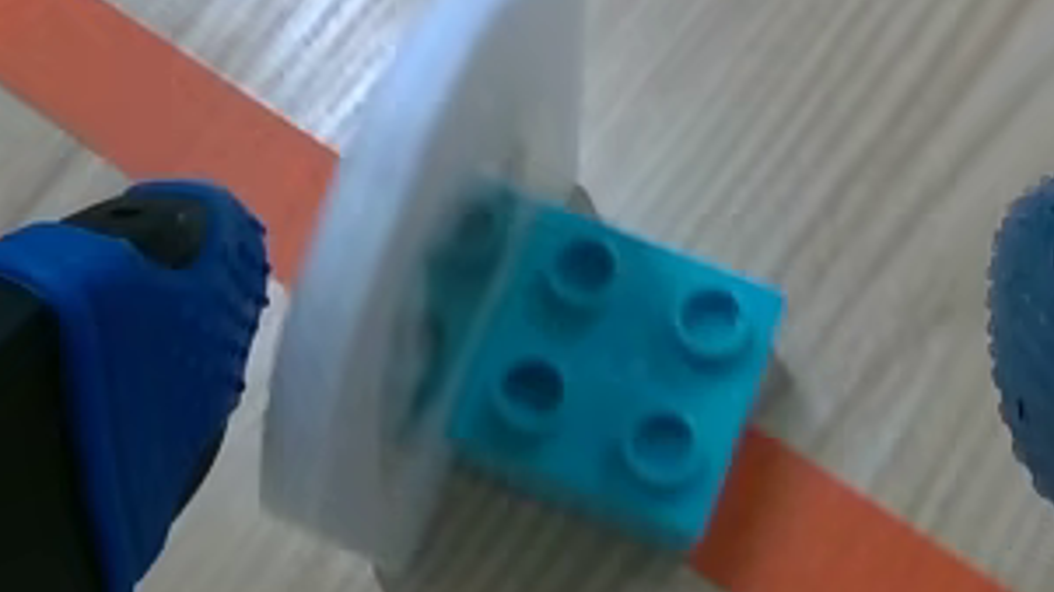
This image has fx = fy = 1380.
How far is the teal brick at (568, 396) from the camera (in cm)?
17.2
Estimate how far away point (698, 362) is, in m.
0.168
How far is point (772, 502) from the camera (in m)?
0.181
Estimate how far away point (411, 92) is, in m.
0.129
